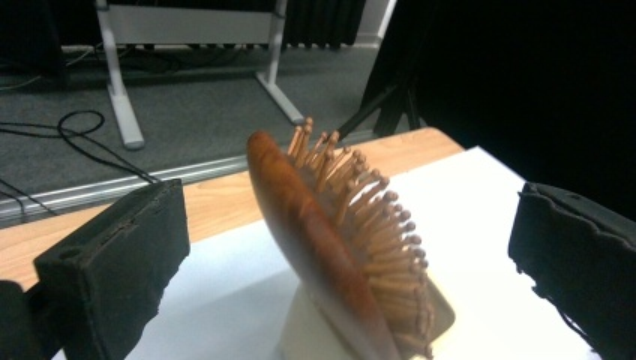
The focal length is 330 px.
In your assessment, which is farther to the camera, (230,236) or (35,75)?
(35,75)

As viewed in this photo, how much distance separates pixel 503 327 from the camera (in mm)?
328

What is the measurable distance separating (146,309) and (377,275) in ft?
0.188

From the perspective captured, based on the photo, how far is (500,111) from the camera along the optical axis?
3.872 feet

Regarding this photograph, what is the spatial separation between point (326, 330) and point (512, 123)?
1.209m

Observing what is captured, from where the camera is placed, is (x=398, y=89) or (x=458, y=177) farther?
(x=398, y=89)

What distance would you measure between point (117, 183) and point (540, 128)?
1.433 metres

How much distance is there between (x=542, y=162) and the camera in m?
1.057

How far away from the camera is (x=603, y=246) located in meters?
0.064

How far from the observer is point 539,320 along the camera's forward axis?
13.59 inches

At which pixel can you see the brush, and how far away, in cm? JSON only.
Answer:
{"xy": [341, 248], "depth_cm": 8.2}

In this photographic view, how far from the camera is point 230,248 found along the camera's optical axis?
1.063 ft

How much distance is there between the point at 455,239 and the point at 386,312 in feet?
1.168

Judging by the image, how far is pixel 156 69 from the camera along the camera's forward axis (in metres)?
1.681

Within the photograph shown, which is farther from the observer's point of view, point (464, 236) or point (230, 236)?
point (464, 236)

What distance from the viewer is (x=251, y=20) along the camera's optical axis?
1.523 meters

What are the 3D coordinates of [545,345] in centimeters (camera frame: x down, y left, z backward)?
(16.6, -22.8, -32.4)

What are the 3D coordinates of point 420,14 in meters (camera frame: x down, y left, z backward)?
(-0.652, -0.402, -1.269)
